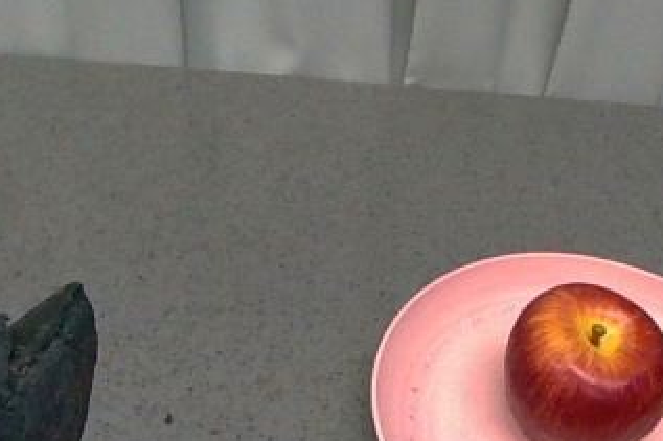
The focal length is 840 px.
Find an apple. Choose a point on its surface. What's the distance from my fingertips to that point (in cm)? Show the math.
Where the fingertips would meet: pixel (443, 314), depth ≈ 10.2 cm
Apple: pixel (590, 364), depth ≈ 38.0 cm
Forward = object depth - fingertip depth = 38.0 - 10.2 = 27.8 cm
Right of the fingertips ≈ 9.5 cm
Down from the fingertips ≈ 7.4 cm
Distance = √(forward² + right² + down²) = √(27.8² + 9.5² + 7.4²) = 30.3 cm
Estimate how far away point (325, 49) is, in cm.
73.9
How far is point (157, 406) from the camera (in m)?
0.437
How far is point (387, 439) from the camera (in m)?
0.398
